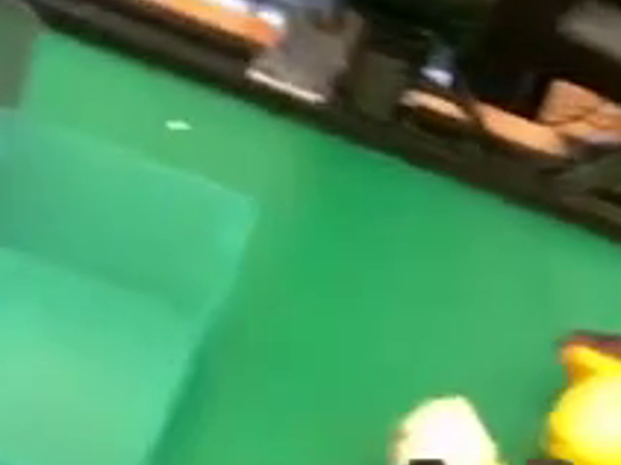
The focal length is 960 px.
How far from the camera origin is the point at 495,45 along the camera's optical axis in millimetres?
864

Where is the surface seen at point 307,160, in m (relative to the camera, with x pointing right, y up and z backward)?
(-0.001, 0.043, -0.602)

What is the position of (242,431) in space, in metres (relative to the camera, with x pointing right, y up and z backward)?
(-0.027, -0.081, -0.382)

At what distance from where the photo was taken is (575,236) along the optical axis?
0.637m

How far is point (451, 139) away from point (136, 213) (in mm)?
307

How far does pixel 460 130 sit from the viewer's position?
682mm

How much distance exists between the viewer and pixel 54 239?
0.432 metres

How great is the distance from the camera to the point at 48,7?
649 mm

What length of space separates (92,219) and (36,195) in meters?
0.026

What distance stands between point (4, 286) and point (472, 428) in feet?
0.673

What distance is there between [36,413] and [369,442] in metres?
0.136

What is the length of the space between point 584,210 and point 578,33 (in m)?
0.240

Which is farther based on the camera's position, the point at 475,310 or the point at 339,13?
the point at 339,13

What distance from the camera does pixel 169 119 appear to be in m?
0.589

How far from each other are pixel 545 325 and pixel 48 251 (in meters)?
0.270

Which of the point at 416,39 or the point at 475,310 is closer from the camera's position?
the point at 475,310

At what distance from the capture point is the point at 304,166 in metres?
0.593

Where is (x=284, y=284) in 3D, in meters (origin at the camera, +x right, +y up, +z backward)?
(-0.013, -0.027, -0.480)

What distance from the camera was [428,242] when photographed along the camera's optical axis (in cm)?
56.4

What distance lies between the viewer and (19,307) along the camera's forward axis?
0.402m
